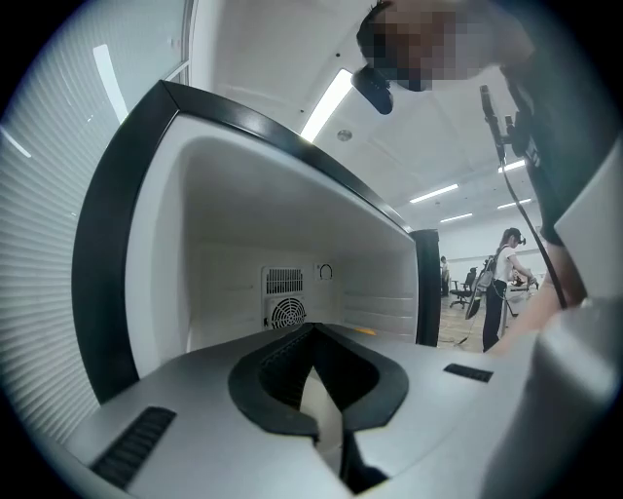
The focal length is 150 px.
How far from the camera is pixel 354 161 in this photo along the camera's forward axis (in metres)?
2.81

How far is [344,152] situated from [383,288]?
3.15 m

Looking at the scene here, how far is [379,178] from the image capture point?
3.25 metres

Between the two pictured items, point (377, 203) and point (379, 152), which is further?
point (379, 152)

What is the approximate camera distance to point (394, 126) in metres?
1.90

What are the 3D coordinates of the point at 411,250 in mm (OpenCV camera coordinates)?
(213, -2, 282)

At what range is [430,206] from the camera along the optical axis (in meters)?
3.73

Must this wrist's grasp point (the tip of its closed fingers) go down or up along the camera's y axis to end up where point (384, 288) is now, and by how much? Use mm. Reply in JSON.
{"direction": "down", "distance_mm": 32}

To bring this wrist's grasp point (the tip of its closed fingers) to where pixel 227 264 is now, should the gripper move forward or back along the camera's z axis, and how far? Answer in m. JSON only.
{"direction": "forward", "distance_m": 0.119}

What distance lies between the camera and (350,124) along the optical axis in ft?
6.57

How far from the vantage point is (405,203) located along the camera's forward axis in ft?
13.01

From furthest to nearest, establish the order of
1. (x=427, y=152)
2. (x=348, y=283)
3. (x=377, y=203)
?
(x=427, y=152) → (x=348, y=283) → (x=377, y=203)

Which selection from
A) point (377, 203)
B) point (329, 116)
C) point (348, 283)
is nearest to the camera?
point (377, 203)

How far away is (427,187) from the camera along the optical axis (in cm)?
325.8

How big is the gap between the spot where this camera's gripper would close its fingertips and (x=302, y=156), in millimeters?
115

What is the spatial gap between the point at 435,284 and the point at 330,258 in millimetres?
261

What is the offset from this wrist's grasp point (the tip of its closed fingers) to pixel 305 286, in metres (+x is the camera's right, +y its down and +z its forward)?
(-0.024, 0.026, 0.226)

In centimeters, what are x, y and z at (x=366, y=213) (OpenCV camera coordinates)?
(5.3, -3.7, 13.5)

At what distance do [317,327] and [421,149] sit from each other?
3750 millimetres

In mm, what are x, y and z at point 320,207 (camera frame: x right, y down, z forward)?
(7, -37, 118)

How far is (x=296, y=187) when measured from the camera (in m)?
0.09

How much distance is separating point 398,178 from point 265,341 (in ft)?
13.88

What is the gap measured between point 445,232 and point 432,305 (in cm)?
608.2

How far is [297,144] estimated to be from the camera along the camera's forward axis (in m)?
0.08

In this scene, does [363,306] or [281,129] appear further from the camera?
[363,306]

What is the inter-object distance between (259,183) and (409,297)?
1.107 feet
